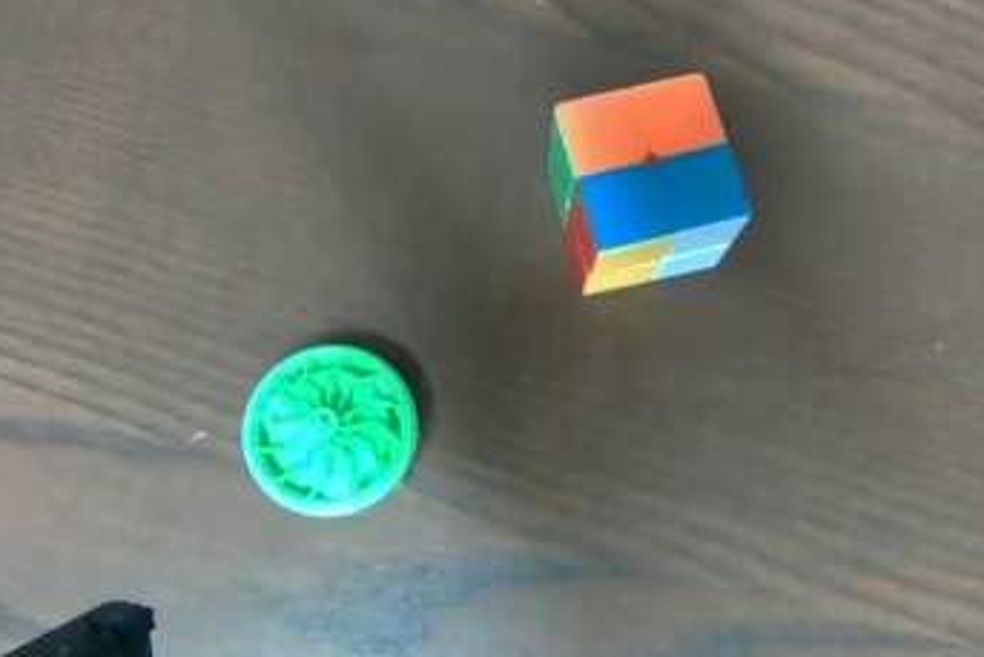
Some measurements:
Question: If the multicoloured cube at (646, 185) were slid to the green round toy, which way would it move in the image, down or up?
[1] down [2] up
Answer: 1

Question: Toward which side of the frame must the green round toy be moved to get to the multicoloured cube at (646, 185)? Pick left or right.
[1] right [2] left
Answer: 1

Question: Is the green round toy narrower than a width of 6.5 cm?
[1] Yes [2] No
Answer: 1

